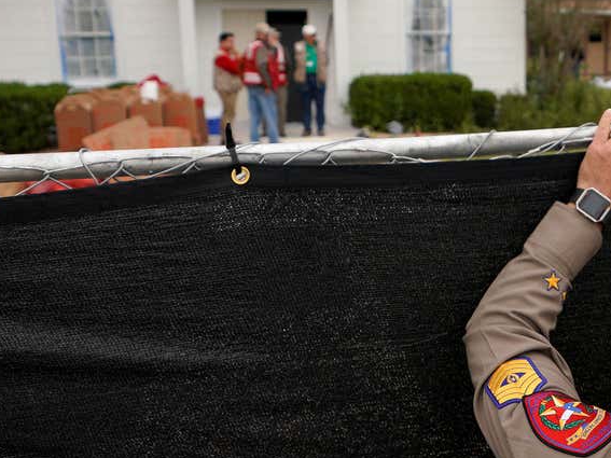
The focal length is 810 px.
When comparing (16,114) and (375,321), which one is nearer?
(375,321)

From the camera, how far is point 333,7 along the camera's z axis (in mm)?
15502

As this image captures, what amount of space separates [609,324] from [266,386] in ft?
2.51

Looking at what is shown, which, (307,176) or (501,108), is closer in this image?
(307,176)

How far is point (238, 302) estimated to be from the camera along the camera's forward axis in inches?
63.2

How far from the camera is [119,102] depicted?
12.0 metres

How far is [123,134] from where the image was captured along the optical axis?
821cm

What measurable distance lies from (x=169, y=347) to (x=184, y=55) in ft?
46.5

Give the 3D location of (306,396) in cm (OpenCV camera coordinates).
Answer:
(1, 32, 164)

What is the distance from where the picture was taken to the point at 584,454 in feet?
4.05

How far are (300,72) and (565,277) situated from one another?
1410 cm

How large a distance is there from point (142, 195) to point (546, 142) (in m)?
0.80

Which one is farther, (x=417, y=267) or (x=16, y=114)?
(x=16, y=114)

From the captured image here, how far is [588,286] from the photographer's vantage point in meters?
1.73

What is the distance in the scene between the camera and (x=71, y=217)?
1.55 meters

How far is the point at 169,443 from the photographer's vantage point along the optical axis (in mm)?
1624

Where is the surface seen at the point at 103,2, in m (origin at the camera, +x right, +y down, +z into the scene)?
(-3.51, -4.17, 16.06)

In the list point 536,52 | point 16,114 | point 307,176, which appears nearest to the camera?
point 307,176

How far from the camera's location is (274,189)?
1580 mm

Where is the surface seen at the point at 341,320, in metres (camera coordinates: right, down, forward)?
(0.08, 0.18, 1.63)

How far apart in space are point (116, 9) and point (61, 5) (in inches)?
35.3

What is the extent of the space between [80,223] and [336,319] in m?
0.48

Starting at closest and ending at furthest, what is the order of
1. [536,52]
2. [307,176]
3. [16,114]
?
[307,176], [16,114], [536,52]
